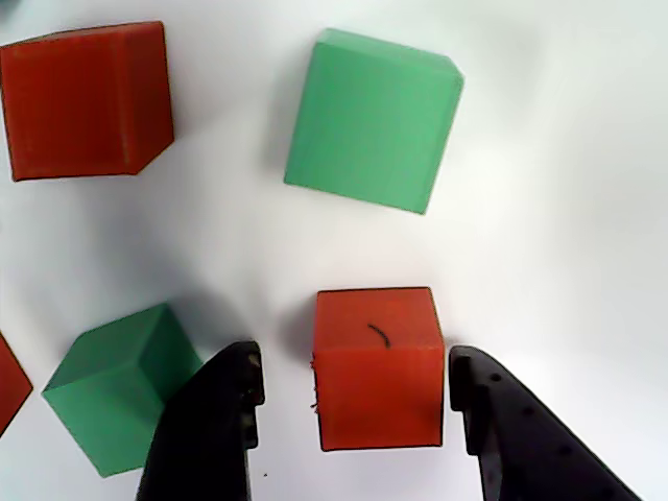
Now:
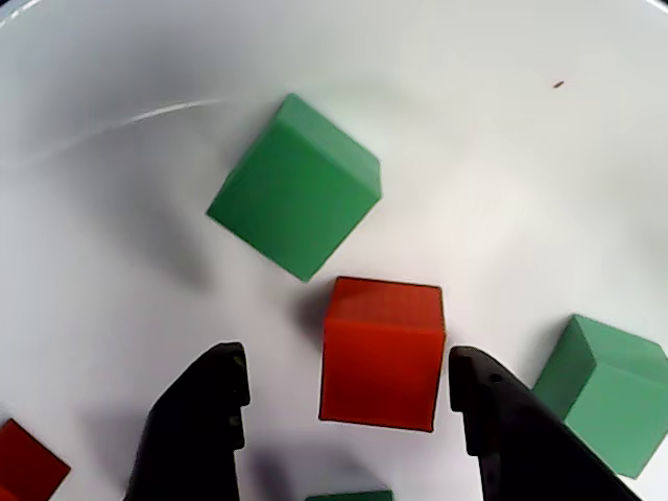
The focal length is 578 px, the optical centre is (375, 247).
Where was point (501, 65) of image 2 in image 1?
out of view
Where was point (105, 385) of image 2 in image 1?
out of view
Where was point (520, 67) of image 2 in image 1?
out of view
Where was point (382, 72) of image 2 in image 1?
out of view
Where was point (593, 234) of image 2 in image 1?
out of view
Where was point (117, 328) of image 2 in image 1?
out of view
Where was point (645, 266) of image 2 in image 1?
out of view
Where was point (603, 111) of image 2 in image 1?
out of view
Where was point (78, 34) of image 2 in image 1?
out of view
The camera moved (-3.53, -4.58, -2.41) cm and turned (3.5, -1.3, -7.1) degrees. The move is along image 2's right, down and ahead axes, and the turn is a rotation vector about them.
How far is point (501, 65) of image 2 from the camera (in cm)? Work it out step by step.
In image 1: out of view, so can't triangulate
Depth by eye: about 9.1 cm
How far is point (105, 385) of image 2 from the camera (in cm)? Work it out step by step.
In image 1: out of view, so can't triangulate
Depth by eye: about 12.3 cm
